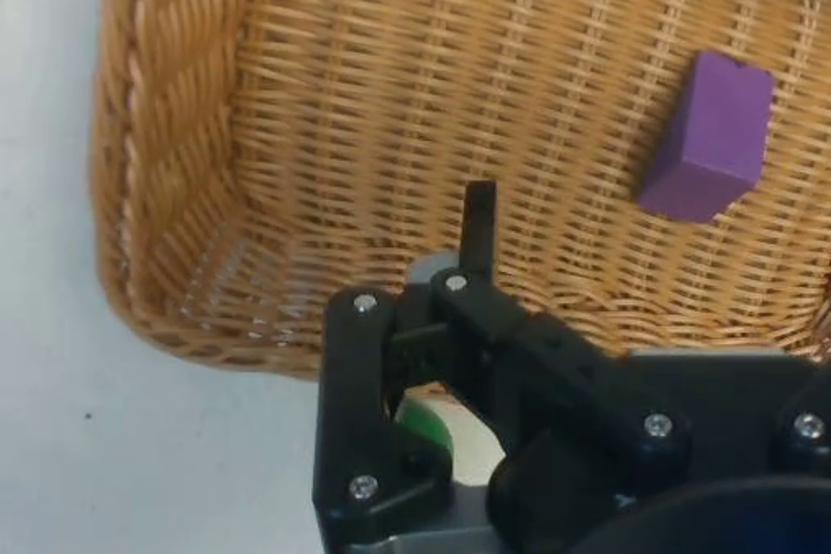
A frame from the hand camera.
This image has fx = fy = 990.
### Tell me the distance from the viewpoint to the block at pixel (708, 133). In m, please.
0.335 meters

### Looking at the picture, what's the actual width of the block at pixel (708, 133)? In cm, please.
3.6 centimeters

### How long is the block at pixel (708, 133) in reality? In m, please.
0.060 meters

